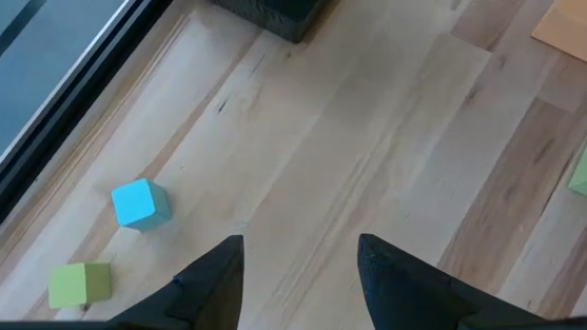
Prompt: In the real world, how wide is the teal cuboid block near (139, 198)? Measure in meters.
Response: 0.039 meters

Prompt: What's the camera depth reading for the small yellow-green cuboid block near (80, 286)? Measure in meters.
Response: 0.246 meters

Prompt: How much is the width of the small yellow-green cuboid block near (80, 286)? Measure in meters.
Response: 0.029 meters

